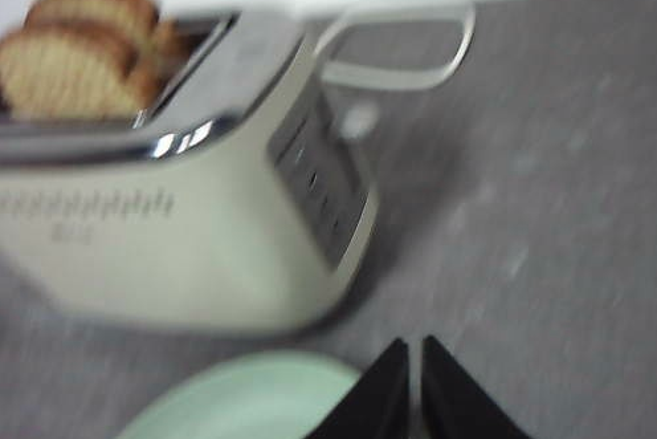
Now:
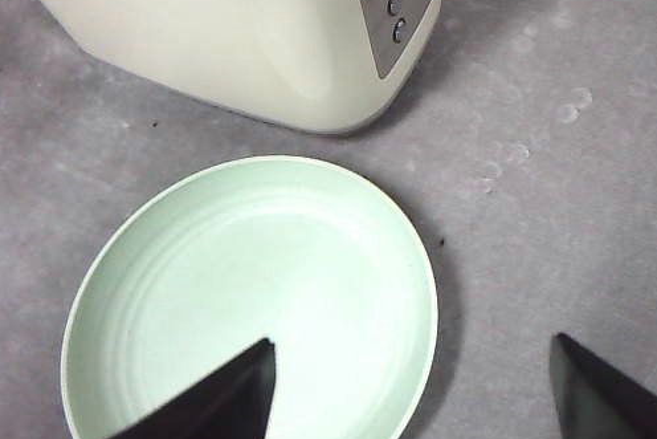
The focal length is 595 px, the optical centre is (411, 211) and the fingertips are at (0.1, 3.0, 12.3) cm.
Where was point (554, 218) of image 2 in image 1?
[519, 364]
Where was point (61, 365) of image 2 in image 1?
out of view
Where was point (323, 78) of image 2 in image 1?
[277, 281]
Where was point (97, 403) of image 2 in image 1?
out of view
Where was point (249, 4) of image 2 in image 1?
[198, 233]
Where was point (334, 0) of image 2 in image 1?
[270, 214]
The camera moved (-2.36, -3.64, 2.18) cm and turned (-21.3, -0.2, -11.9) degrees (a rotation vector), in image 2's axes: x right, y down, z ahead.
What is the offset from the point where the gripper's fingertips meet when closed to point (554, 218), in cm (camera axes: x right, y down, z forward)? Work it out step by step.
Same point in image 1: (519, 364)
Lens distortion: small
Corrected for the turn = (519, 364) rotated by (21.3, 0.2, 11.9) degrees = (508, 159)
Disparity in y = 159 - 218 = -59 px
Pixels from centre = 159 - 211 = -52 px
Depth = (focal length * move down - pixels from centre * move ahead) / disparity = (595 * (-3.64) - (-52) * 2.18) / (-59) = (-2165.8 - (-113.36)) / (-59) = -2052.44 / (-59) = 34.8 cm
Right of the camera = (x - centre x) * depth / focal length = (554 - 411) * 34.8 / 595 = 8.4 cm
Down from the camera = (y - centre y) * depth / focal length = (218 - 211) * 34.8 / 595 = 0.4 cm
From the fingertips = (right, down, depth) - fingertips = (8.4, 0.4, 34.8) - (0.1, 3.0, 12.3) = (8.3, -2.6, 22.5) cm
Between the fingers? no
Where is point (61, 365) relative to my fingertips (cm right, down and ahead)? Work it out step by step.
Same point in image 1: out of view, so can't triangulate
Estimated depth ~ 31.3 cm
Right of the camera ~ -18.3 cm
Down from the camera ~ 8.0 cm
From the fingertips = (right, down, depth) - fingertips = (-18.3, 8.0, 31.3) - (0.1, 3.0, 12.3) = (-18.4, 5.0, 19.0) cm
Between the fingers? no
